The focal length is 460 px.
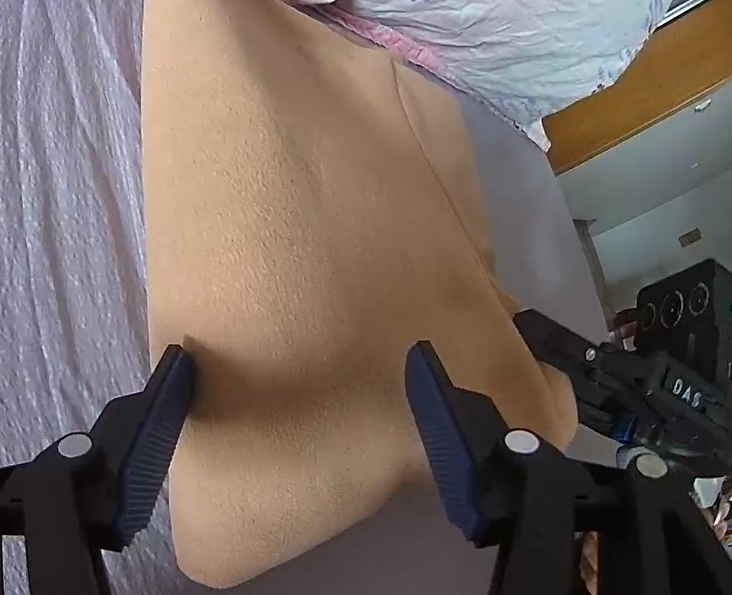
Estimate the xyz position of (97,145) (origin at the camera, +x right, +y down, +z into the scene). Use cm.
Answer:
(-9.7, -5.4, 14.1)

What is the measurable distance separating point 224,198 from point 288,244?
0.079ft

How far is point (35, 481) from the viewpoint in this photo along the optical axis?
61 millimetres

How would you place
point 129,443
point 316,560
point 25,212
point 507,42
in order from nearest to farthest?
point 129,443 → point 25,212 → point 316,560 → point 507,42

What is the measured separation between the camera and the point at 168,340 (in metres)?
0.125

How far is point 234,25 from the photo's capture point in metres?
0.152

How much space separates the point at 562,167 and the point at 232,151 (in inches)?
71.45

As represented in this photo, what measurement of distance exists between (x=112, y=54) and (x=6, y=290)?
0.373 ft

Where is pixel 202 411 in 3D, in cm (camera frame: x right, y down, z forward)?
(-4.4, 3.3, 12.1)

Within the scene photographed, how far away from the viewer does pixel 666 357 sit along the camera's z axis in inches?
7.18

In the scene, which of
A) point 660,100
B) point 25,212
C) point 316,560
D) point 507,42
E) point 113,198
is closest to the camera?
point 25,212

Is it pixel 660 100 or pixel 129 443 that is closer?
pixel 129 443

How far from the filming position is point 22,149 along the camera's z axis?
0.118 meters

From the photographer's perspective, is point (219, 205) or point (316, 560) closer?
point (219, 205)

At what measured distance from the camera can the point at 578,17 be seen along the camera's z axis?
1.071 feet

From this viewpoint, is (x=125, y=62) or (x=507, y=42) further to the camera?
(x=507, y=42)

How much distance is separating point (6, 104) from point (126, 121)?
5.0 cm

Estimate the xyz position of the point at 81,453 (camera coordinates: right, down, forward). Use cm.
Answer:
(-5.0, 3.0, 6.9)

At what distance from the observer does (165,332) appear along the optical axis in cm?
12.6

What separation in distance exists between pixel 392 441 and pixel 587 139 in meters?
1.800

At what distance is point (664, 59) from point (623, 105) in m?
0.264

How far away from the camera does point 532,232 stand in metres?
0.471

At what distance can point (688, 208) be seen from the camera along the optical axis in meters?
3.373
